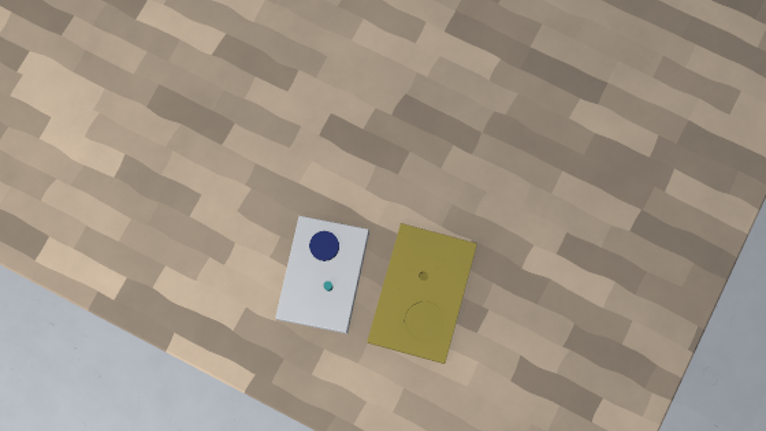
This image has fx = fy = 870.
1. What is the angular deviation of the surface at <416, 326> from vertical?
89 deg
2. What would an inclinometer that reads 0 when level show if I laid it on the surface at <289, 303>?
0 deg
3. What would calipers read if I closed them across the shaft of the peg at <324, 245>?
28 mm
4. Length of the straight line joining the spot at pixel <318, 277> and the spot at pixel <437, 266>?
113 mm
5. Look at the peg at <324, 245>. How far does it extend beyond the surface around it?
6 mm
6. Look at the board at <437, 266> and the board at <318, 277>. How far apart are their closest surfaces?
21 mm
